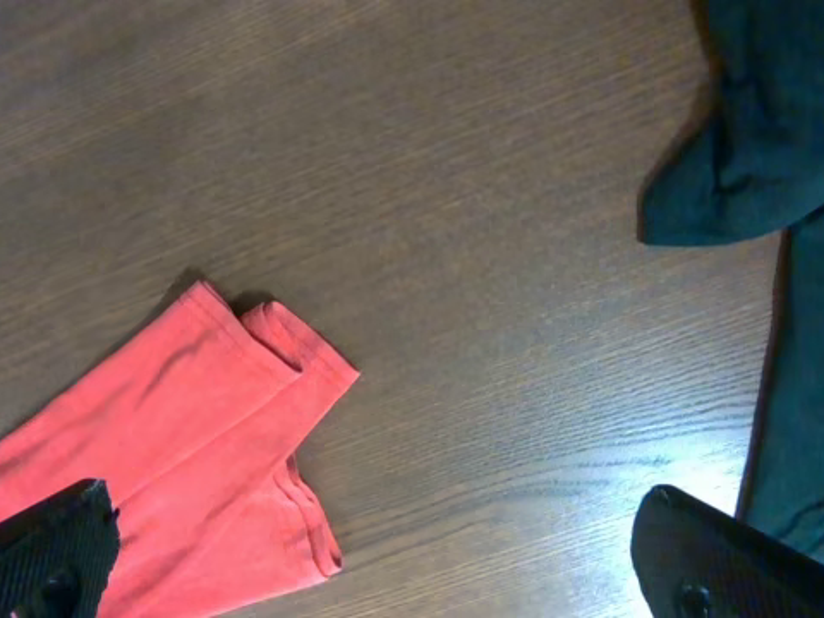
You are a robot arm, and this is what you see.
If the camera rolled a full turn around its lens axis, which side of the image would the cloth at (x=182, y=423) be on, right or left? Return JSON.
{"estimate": "left"}
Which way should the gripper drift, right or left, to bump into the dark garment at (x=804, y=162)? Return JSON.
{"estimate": "right"}
